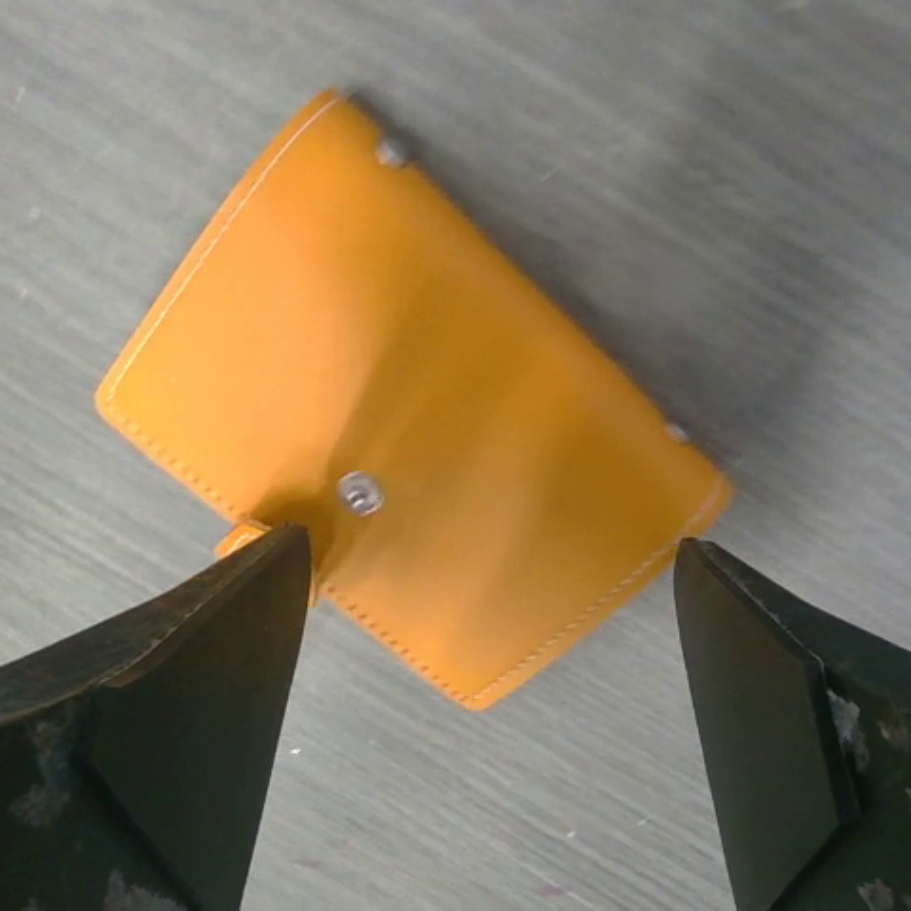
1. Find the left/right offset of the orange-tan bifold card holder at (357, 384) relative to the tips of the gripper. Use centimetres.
Close to 2.3 cm left.
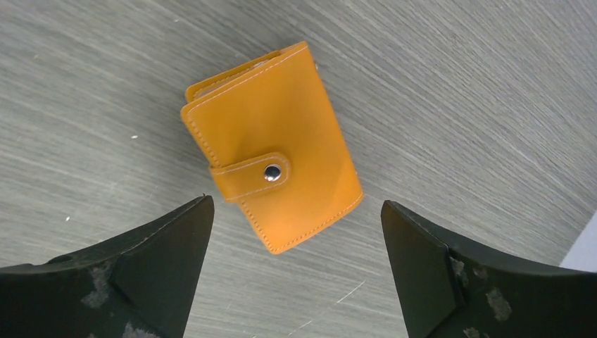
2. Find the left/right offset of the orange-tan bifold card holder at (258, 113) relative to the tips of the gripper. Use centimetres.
Close to 2.0 cm left.
